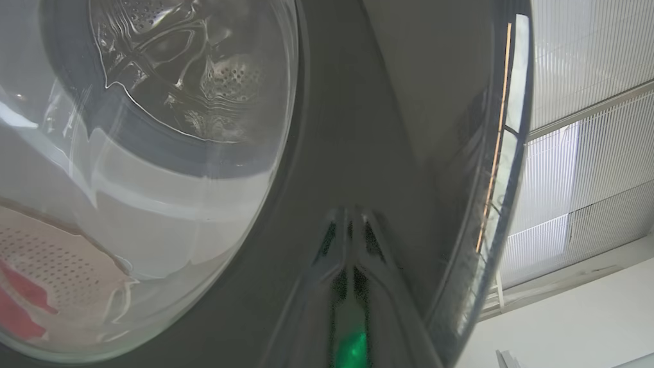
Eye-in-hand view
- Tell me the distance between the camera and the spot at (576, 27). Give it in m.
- approx. 1.35 meters
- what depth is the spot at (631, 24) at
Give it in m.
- approx. 1.34 meters
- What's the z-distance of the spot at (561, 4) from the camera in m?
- approx. 1.30 meters
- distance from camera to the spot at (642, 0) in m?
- approx. 1.28 meters
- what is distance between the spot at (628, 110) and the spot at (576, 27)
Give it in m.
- approx. 0.70 meters
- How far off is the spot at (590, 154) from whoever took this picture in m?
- approx. 1.80 meters
